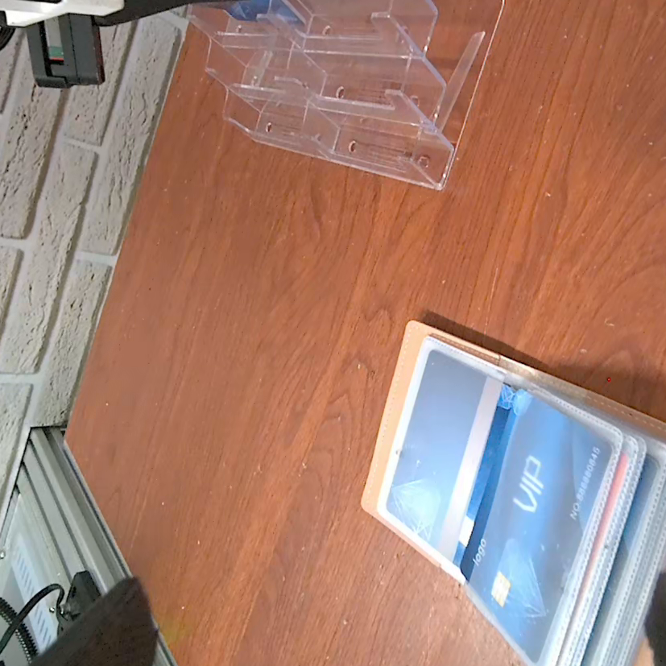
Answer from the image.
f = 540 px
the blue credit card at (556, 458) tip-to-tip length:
8.6 centimetres.
